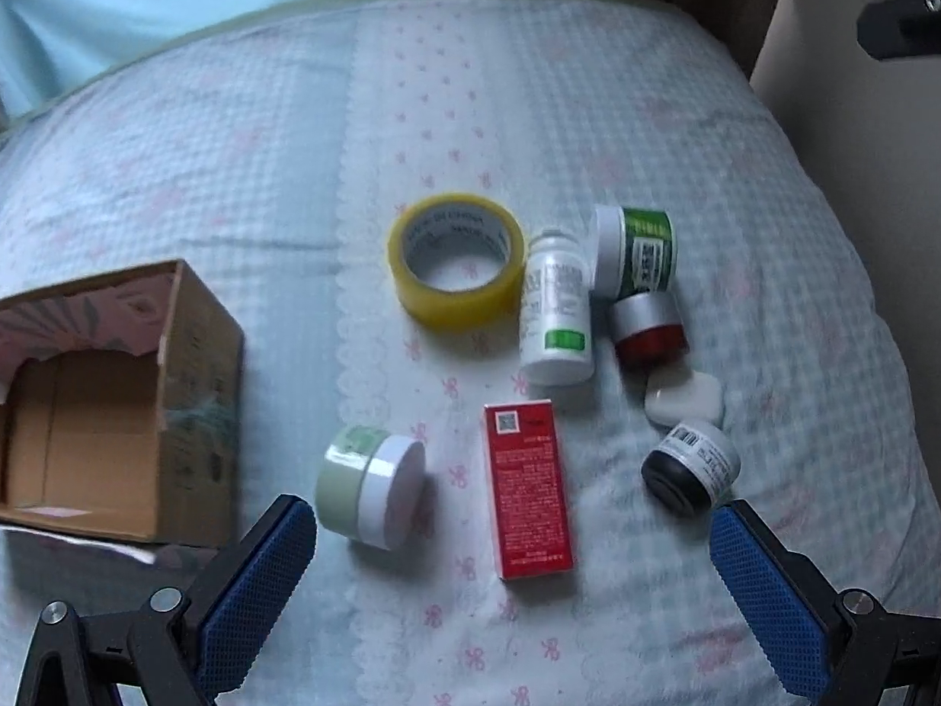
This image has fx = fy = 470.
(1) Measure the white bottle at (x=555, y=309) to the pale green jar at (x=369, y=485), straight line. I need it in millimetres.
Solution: approx. 151 mm
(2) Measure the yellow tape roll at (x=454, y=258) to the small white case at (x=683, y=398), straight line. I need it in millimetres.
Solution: approx. 194 mm
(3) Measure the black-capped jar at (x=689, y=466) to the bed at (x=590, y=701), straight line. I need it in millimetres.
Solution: approx. 160 mm
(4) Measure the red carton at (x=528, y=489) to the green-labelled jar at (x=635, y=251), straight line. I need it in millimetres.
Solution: approx. 162 mm
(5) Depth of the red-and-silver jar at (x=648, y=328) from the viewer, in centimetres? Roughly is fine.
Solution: approx. 29 cm
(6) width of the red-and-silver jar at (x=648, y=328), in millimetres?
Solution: approx. 48 mm
